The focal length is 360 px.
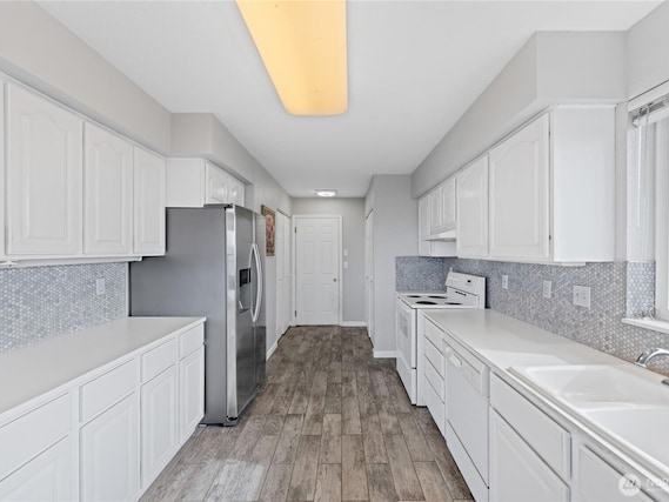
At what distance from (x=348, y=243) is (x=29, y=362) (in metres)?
5.32

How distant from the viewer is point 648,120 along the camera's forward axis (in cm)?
150

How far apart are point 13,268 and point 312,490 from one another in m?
1.98

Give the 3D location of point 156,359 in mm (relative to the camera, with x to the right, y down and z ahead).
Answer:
(-1025, 627, 2166)

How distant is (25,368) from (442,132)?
3047 mm

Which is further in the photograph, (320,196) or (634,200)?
(320,196)

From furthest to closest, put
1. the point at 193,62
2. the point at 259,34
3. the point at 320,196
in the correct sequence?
the point at 320,196
the point at 193,62
the point at 259,34

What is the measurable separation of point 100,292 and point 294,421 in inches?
67.9

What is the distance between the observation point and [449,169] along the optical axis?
3043mm

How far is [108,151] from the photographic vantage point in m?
2.21

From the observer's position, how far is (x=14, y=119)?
1576 mm

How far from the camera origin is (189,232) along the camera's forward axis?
286 centimetres

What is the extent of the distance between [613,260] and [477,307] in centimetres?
158

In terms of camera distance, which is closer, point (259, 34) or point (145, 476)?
point (259, 34)

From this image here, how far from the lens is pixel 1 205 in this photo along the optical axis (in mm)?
1528

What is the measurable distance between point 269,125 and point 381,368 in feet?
9.61

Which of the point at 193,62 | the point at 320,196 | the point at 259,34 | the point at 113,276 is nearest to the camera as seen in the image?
the point at 259,34

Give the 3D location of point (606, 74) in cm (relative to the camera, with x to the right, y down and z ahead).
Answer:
(124, -81, 161)

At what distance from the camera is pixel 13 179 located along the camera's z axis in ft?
5.16

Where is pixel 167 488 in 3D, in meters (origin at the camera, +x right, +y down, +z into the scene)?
(-0.95, 1.36, 2.14)

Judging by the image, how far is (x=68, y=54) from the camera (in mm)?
1775

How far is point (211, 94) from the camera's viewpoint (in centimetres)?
240

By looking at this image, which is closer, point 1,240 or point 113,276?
point 1,240
